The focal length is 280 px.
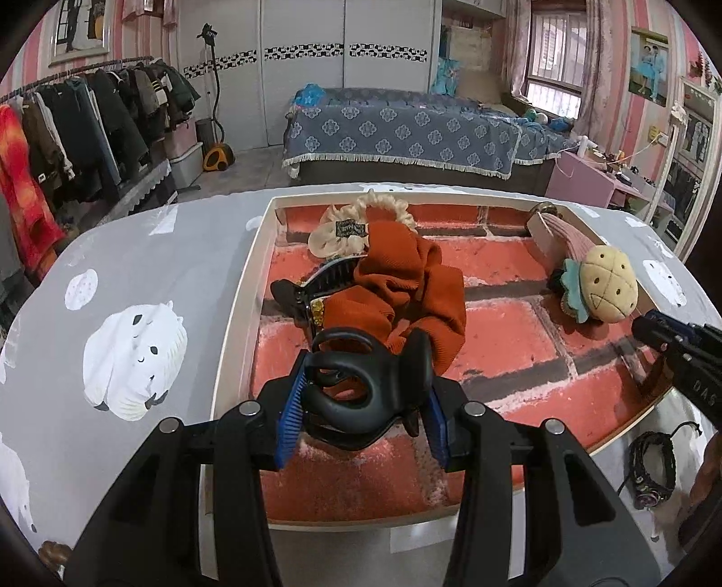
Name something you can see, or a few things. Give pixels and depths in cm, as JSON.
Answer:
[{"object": "rust-orange scrunchie", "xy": [406, 294], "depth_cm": 14.1}, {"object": "cream scrunchie", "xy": [357, 226], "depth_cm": 22.7}, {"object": "worktop", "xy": [136, 253], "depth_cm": 22.4}]

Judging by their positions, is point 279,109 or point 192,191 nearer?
point 192,191

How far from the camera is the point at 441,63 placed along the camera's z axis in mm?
2434

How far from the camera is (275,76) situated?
7.685 feet

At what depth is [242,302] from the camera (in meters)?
0.15

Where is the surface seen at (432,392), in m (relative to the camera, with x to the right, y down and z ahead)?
(0.023, 0.034, 0.083)

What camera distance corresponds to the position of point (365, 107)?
1132mm

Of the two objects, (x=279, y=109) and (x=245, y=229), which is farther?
(x=279, y=109)

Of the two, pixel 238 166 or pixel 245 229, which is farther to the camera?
pixel 238 166

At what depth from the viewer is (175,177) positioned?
6.683 ft

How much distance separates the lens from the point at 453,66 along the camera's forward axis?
8.041ft

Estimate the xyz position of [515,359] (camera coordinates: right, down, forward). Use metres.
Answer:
(0.098, 0.045, 0.153)

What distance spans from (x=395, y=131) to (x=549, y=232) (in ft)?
4.10

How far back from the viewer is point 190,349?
153 mm

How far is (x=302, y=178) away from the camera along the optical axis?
132.7 cm

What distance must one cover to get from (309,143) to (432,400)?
135.8cm

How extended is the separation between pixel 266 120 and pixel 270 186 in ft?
4.31

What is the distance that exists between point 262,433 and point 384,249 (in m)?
0.11
